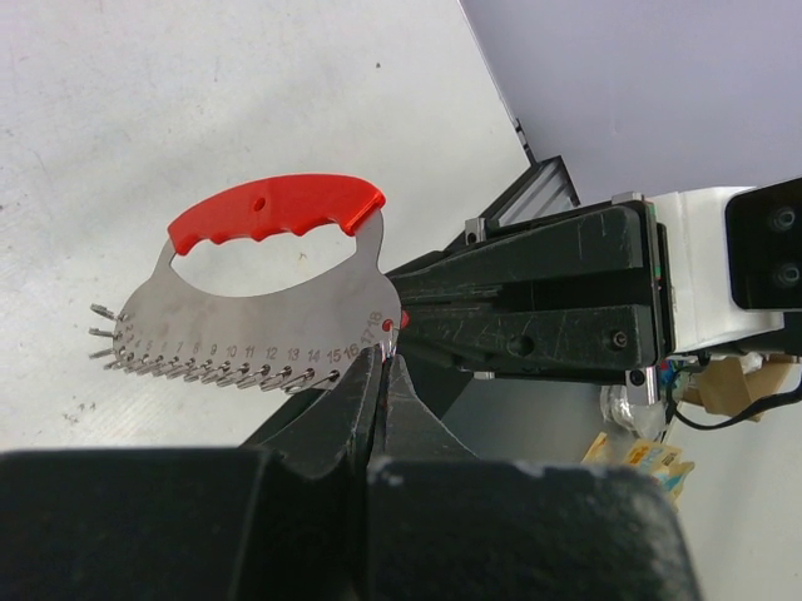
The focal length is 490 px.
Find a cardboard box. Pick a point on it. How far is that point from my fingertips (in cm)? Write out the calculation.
Where the fingertips would meet: pixel (381, 363), depth ~ 14.9 cm
Cardboard box: pixel (722, 388), depth ~ 92.1 cm
Forward = object depth - fingertip depth = 92.1 - 14.9 = 77.2 cm
Right of the fingertips ~ 61.7 cm
Down from the fingertips ~ 13.9 cm
Total distance = sqrt(forward**2 + right**2 + down**2) = sqrt(77.2**2 + 61.7**2 + 13.9**2) = 99.8 cm
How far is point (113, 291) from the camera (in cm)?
40.4
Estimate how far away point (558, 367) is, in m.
0.199
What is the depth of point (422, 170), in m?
0.622
